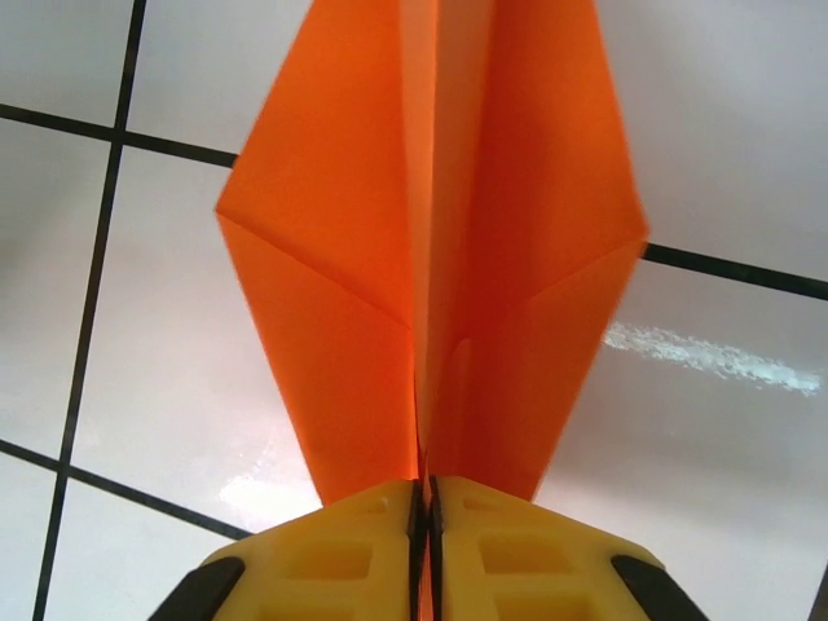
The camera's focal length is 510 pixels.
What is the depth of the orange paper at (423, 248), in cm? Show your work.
Actual span ≈ 9.0 cm
Opposite edges: (230, 252), (641, 244)
Apparent span = √((641 - 230)² + (252 - 244)²) = 411 px
Distance from the camera = focal length · actual span / apparent span = 510 · 9.0 / 411 = 11.2 cm
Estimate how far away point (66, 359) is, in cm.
15.1
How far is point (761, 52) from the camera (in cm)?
10.8
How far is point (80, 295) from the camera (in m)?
0.148
